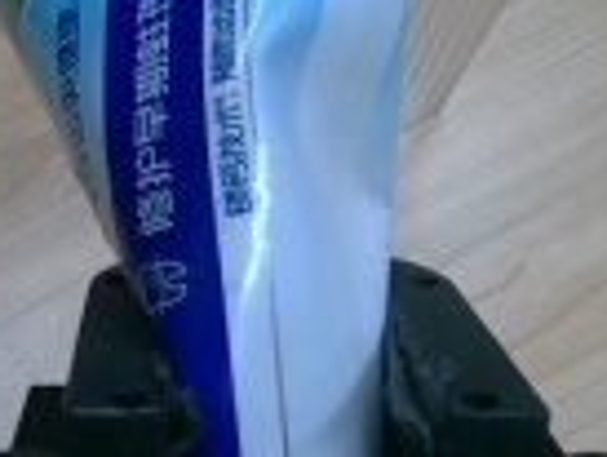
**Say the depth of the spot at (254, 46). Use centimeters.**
7.9 centimeters.

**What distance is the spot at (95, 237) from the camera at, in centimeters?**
24.5 centimeters.

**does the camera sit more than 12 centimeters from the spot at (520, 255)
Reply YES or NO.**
YES.

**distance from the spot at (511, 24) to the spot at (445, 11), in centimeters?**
8.8 centimeters.

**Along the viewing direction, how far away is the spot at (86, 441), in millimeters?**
72 millimeters.

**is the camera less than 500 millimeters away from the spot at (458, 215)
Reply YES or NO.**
YES.

